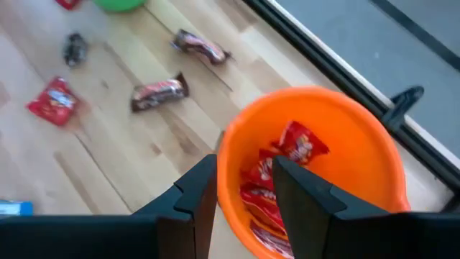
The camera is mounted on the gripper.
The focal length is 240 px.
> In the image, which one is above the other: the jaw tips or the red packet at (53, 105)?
the red packet at (53, 105)
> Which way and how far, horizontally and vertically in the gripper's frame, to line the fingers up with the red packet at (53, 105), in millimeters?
left by 285 mm, then down by 39 mm
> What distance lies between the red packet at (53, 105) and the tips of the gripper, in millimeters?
384 mm
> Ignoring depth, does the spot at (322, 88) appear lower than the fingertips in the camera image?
no
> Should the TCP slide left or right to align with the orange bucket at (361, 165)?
right
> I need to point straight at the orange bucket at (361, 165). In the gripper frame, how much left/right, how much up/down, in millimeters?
right by 129 mm, then down by 67 mm
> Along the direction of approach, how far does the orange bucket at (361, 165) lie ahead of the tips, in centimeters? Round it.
12 cm
